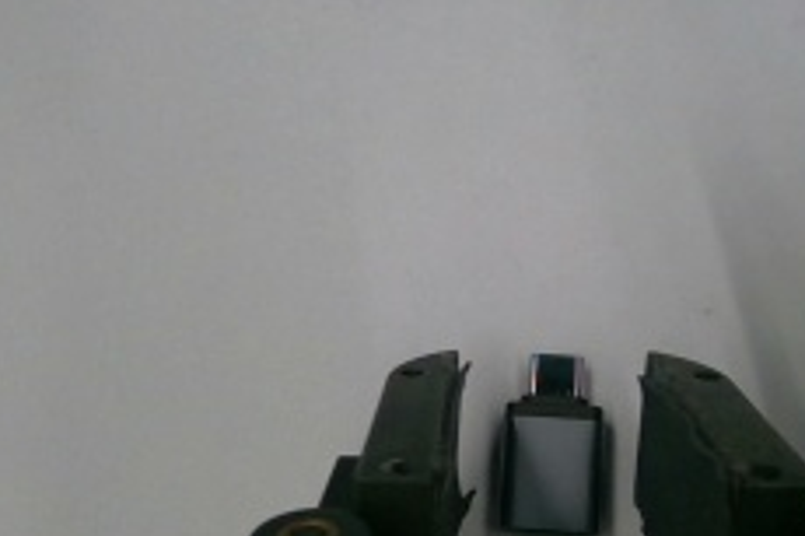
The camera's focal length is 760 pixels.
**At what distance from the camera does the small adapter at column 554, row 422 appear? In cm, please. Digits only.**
11.0

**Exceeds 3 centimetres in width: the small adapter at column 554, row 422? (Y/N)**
N

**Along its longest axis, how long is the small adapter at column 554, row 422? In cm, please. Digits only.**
2.6

